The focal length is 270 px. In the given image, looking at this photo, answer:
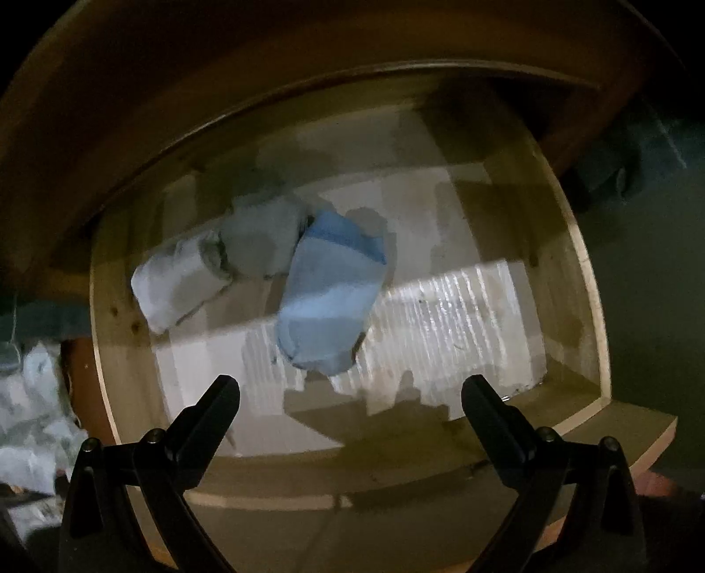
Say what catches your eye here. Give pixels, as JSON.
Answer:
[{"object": "drawer", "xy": [586, 273]}]

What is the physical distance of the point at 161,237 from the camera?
222 mm

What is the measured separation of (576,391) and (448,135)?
235 mm

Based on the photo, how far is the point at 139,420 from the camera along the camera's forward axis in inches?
6.58

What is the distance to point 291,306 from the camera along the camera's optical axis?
0.157m

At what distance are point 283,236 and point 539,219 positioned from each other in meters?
0.181

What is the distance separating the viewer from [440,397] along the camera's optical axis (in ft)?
0.598

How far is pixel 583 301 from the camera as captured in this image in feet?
0.402

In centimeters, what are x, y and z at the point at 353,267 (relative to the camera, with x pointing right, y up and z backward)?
(0.1, 1.9, -15.5)

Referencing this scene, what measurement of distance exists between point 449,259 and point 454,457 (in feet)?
0.455

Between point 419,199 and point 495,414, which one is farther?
point 419,199

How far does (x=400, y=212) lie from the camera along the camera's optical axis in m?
0.200

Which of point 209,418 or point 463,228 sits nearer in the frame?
point 209,418

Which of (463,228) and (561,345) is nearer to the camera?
(561,345)

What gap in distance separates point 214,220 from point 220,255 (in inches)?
2.27

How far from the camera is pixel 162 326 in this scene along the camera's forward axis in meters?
0.188

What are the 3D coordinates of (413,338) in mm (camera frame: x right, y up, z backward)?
(44, -28, -190)

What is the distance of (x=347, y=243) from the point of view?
155 millimetres
